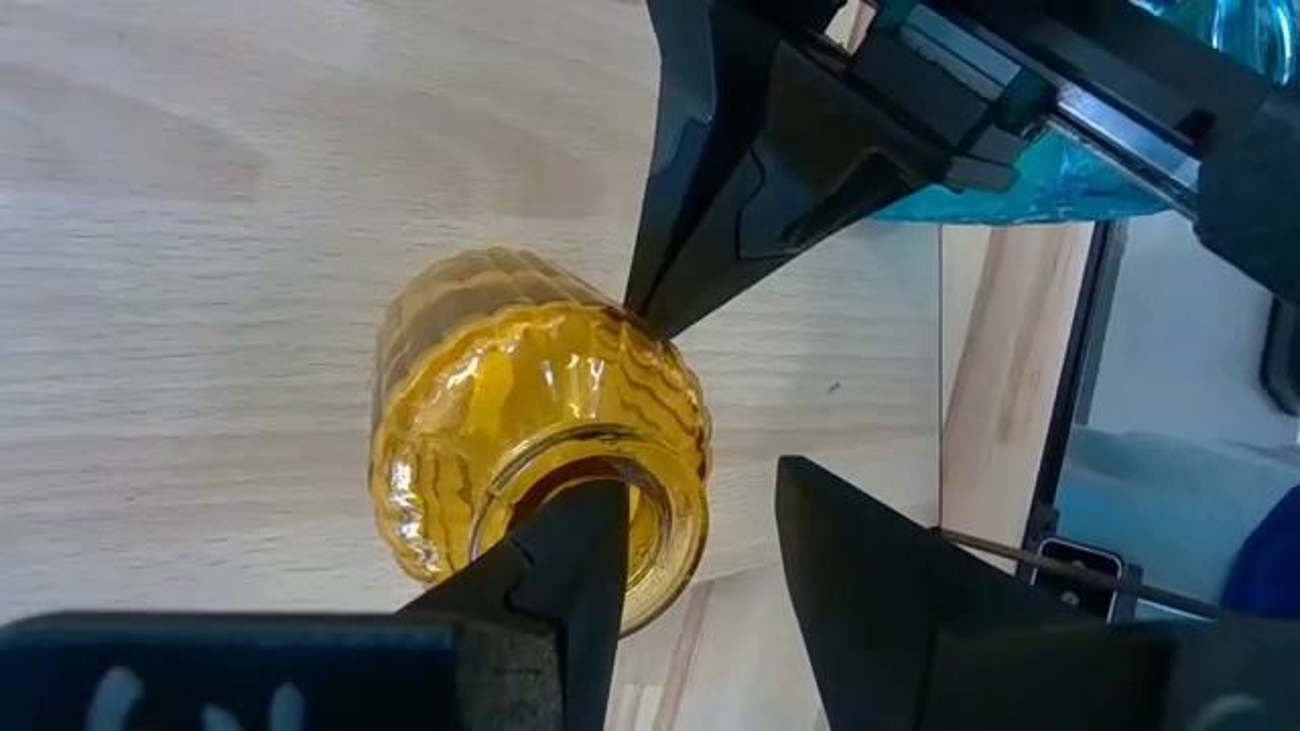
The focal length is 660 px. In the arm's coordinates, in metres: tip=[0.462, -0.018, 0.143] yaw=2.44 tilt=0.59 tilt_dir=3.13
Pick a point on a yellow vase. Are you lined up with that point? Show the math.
Yellow vase: at (539, 399)
Going straight down, the gripper lands at: (692, 479)
Offset right in the image ≈ -0.026 m
Offset up in the image ≈ 0.014 m
Image right, in the arm's axes = (cos(yaw), sin(yaw)) = (cos(2.44), sin(2.44)) = (-0.764, 0.645)
Image up, in the arm's axes = (-sin(yaw), cos(yaw)) = (-0.645, -0.764)
Move = offset right × image right + offset up × image up = -0.026 × (-0.764, 0.645) + 0.014 × (-0.645, -0.764) = (0.011, -0.027) m
New position = tip + move = (0.462, -0.018) + (0.011, -0.027) = (0.473, -0.045) m
Distance to move = √(0.011² + (-0.027)²) = 0.029 m
Lined up (within 0.02 m)? 0.029 ≥ 0.02, so no
